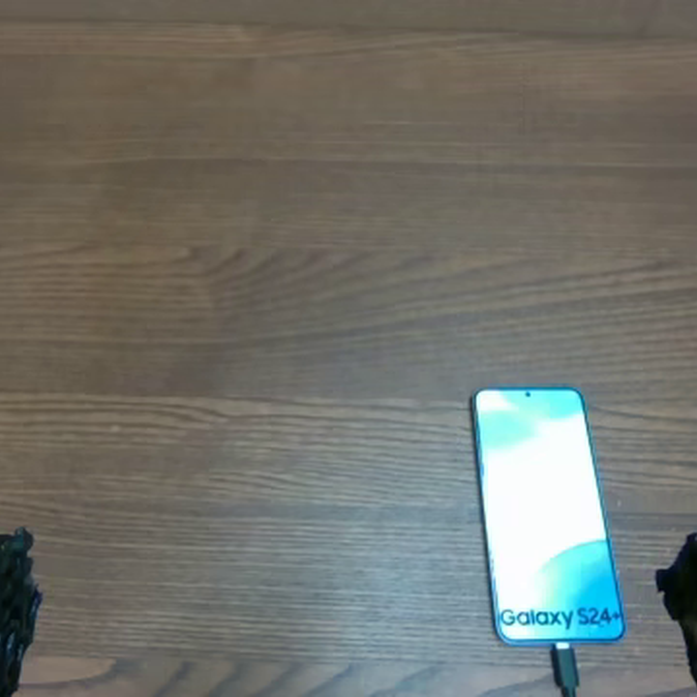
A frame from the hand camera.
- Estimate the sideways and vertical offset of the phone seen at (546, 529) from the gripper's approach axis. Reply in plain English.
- The sideways and vertical offset from the gripper's axis to the phone seen at (546, 529) is 5.2 inches to the right and 7.8 inches down.
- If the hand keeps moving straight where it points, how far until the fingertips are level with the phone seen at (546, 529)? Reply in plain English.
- The along-axis distance from the fingertips to the phone seen at (546, 529) works out to 9.0 inches.
